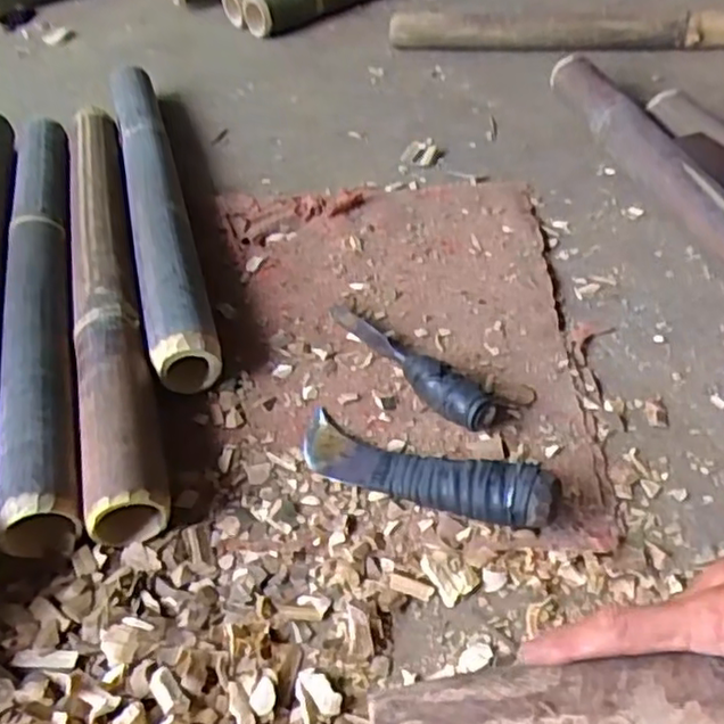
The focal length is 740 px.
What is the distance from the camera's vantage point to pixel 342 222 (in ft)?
2.63

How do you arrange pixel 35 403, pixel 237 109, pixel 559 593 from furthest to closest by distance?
pixel 237 109 > pixel 35 403 > pixel 559 593

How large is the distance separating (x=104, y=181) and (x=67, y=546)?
0.44 m

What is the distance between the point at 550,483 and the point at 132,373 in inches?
13.14

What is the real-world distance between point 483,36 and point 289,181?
0.44 m

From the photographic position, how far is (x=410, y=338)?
2.213 feet

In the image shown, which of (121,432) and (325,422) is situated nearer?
(121,432)

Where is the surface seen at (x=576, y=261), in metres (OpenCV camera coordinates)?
(0.214, -0.101, 0.742)

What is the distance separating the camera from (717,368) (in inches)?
24.82

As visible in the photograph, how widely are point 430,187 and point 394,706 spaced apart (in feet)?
2.10

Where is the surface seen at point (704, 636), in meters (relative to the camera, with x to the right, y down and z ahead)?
(0.134, 0.108, 0.292)

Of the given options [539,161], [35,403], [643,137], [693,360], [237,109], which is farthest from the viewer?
[237,109]

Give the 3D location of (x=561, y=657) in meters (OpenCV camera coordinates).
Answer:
(0.084, 0.124, 0.312)

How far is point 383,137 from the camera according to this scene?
978 mm

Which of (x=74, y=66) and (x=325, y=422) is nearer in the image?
(x=325, y=422)

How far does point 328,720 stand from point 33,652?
19.7 cm

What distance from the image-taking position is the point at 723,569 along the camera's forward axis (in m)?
0.31

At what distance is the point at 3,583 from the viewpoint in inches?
20.21

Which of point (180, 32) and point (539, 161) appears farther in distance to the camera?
point (180, 32)

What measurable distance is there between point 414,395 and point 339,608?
191 mm

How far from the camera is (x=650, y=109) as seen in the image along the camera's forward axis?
848 millimetres

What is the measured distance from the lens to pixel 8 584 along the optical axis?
0.51 m

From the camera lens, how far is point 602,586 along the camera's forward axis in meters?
0.50
